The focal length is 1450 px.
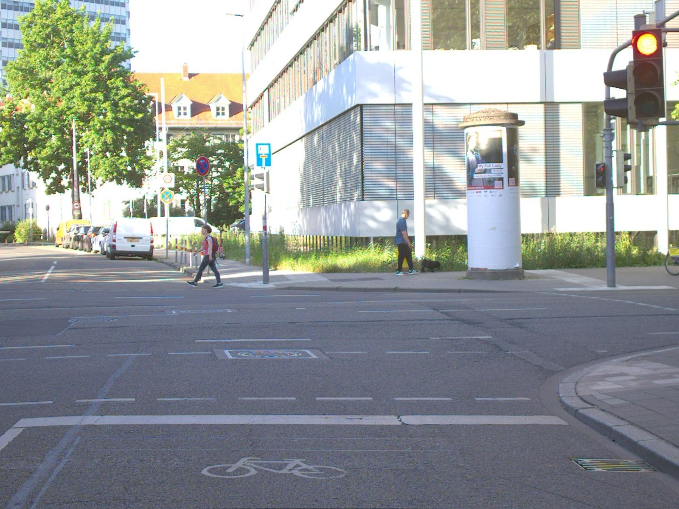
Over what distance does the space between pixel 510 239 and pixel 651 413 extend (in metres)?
24.7

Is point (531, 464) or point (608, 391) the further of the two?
point (608, 391)

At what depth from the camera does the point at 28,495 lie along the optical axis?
27.6 ft

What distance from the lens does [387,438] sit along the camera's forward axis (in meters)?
10.8

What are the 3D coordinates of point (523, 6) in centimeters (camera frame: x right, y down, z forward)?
(669, -897, 5309)

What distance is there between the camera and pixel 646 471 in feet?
31.5

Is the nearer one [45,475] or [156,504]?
[156,504]

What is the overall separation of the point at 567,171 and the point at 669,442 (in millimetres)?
38142

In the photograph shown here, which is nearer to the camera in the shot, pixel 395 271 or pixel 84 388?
pixel 84 388

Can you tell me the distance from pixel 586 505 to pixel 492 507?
1.81 feet

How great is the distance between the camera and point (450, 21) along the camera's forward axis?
52.2 metres

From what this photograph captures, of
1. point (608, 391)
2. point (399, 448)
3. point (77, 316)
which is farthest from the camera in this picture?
point (77, 316)

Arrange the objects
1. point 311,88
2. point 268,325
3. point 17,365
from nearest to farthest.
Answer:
point 17,365 < point 268,325 < point 311,88

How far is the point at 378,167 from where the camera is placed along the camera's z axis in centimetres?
4702

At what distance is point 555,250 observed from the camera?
1609 inches

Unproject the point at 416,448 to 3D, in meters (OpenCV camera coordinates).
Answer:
(0.54, 1.36, 10.27)

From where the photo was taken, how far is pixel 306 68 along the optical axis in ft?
222

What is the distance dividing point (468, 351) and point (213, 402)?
5.43m

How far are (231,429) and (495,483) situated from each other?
271cm

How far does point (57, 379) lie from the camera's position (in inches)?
567

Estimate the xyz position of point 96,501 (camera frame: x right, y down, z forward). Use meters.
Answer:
(-1.36, 1.37, 8.10)

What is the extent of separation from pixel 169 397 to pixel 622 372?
4878mm

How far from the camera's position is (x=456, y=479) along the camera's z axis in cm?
903
